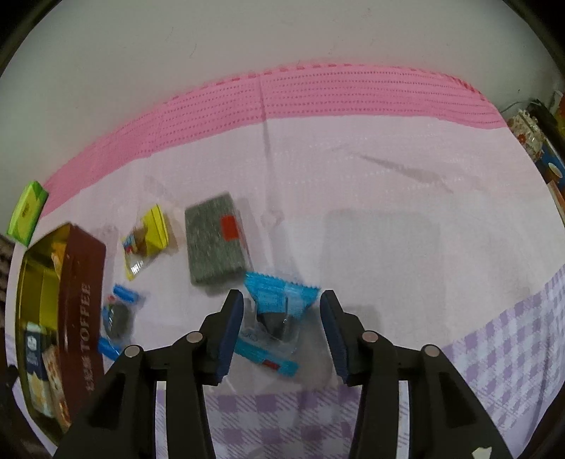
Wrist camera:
depth at point (104, 267): 16 cm
depth at point (429, 177): 16 cm
depth at point (335, 128): 20 cm
depth at point (280, 196): 17 cm
depth at point (398, 144): 18 cm
